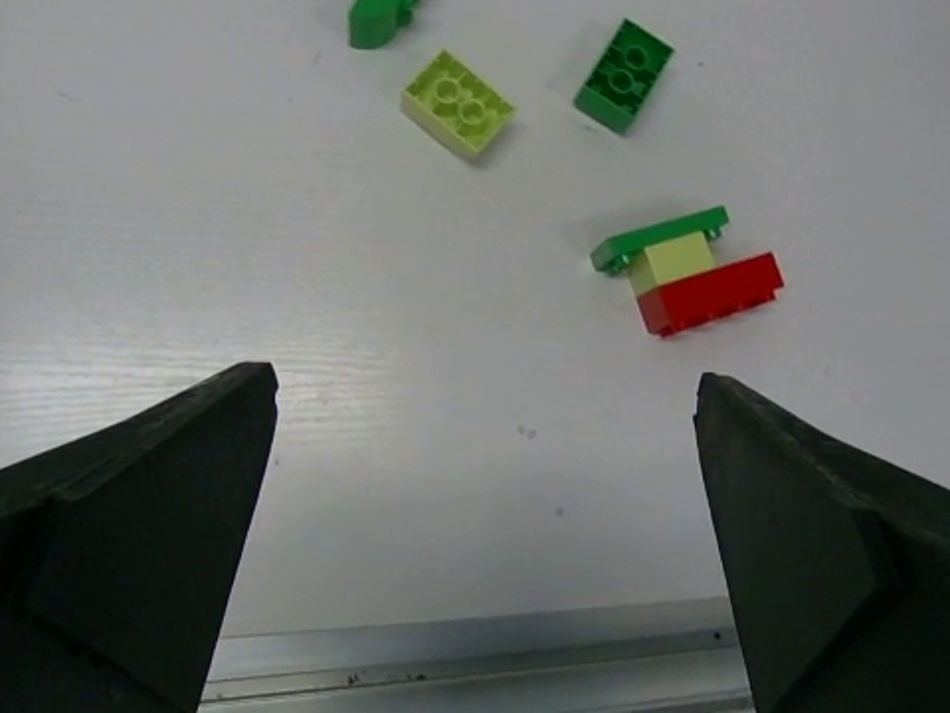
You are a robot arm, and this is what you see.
If this image were spun half a turn, would the gripper appear right of the green lego seen at 612,258?
Yes
If the photo were rotated 180 degrees, which side would the yellow-green brick seen at 667,262 end up on, left or right?
Left
Starting a slow downward pan at the top of the picture, which would a viewer see before the other: the green studded plastic brick seen at 620,84 or the green lego seen at 612,258?
The green studded plastic brick
